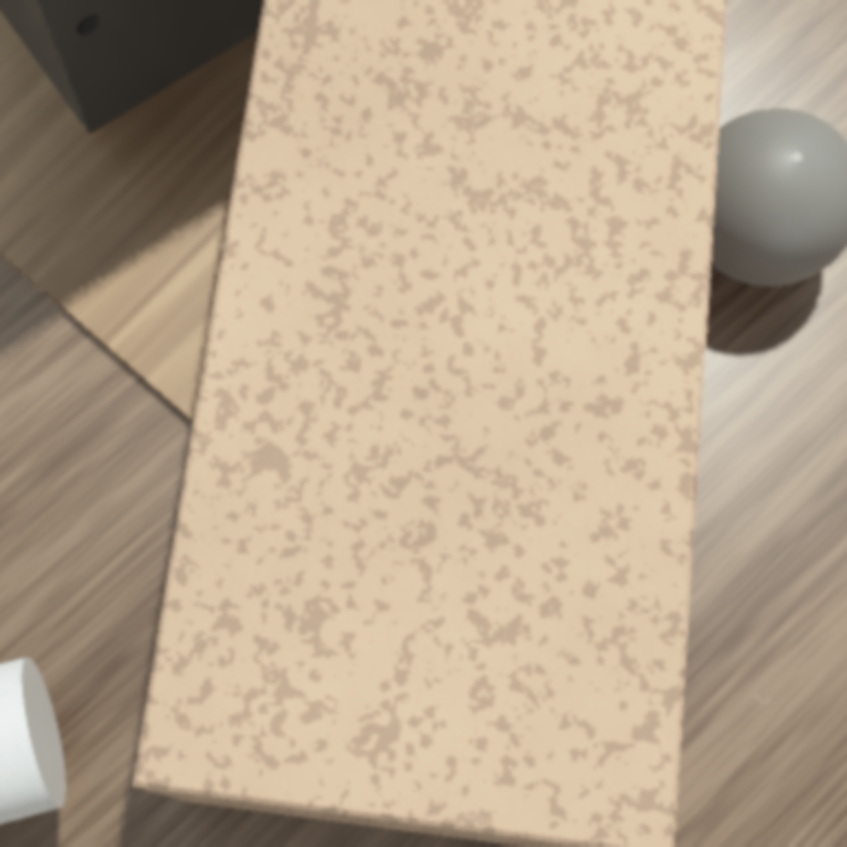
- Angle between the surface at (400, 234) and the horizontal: 0 degrees
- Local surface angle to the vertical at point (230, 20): 0 degrees
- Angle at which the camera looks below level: 73 degrees
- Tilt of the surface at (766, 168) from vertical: 70 degrees
